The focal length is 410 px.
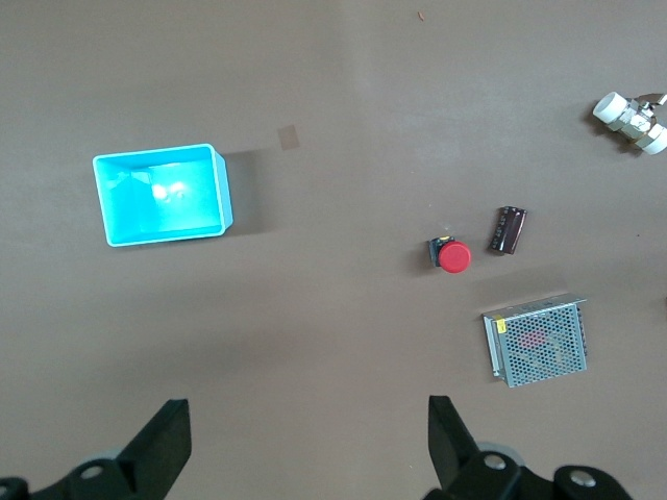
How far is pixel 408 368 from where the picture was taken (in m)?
0.578

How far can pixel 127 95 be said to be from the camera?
20.74 inches

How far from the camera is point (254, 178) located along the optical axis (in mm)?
542

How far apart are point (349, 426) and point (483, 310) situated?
256 millimetres

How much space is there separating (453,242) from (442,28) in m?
0.277

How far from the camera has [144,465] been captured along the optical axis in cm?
11.6

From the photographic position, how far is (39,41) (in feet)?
1.697

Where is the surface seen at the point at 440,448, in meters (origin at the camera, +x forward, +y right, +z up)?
(0.132, 0.034, -0.064)

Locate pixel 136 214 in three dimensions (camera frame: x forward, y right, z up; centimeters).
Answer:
(53.7, -26.8, 5.4)

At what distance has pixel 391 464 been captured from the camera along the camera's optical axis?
599 mm

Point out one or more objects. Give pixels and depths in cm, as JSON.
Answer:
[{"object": "cyan bin", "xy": [224, 188], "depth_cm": 51.1}]

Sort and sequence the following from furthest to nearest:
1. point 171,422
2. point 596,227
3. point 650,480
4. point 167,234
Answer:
point 650,480 → point 596,227 → point 167,234 → point 171,422

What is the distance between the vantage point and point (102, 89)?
0.526 meters

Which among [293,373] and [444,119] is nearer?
[444,119]

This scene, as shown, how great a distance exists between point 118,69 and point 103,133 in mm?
86

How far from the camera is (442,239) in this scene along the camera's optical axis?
1.782 ft

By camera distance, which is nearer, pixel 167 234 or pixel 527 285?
pixel 167 234

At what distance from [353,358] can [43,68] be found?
1.860 feet
